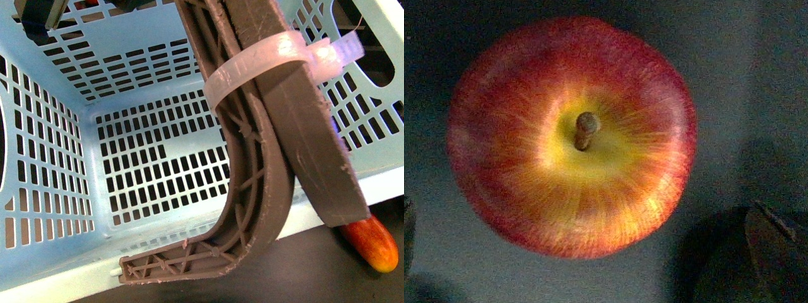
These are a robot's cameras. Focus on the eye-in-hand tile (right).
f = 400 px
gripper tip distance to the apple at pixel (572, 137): 2.2cm
